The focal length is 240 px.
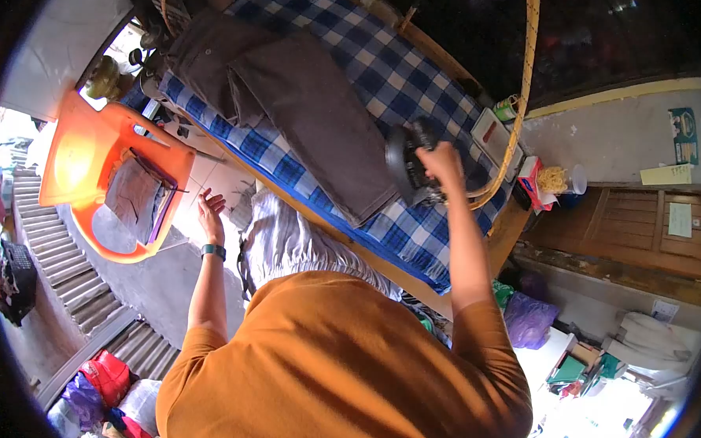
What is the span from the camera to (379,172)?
55.0cm

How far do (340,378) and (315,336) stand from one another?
47 millimetres

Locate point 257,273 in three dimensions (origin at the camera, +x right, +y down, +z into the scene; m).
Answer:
(-0.163, 0.095, 0.396)

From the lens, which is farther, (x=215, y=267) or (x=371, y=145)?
(x=371, y=145)

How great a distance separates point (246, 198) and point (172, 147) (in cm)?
51.7

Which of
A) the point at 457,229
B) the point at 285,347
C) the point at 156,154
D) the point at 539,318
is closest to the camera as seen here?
the point at 285,347

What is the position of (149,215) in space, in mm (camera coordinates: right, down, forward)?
(-695, -3, 622)

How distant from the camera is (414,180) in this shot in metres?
0.540

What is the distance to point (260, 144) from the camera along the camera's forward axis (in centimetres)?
48.6

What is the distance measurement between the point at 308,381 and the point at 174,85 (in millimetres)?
669

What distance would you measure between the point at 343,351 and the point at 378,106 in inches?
20.58

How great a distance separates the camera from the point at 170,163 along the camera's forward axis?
2.183ft

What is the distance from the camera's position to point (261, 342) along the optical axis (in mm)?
188

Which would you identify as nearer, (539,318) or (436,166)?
(436,166)

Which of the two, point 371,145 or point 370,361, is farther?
point 371,145

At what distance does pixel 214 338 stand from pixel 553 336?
1560 millimetres

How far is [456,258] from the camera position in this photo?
0.387 m

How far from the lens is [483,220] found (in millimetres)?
610

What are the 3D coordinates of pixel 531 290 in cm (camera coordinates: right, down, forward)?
(114.9, 47.3, 117.9)

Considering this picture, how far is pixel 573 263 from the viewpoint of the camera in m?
0.926

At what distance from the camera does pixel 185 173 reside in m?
0.740

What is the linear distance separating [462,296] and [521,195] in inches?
21.31

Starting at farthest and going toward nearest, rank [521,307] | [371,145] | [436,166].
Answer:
[521,307] → [371,145] → [436,166]
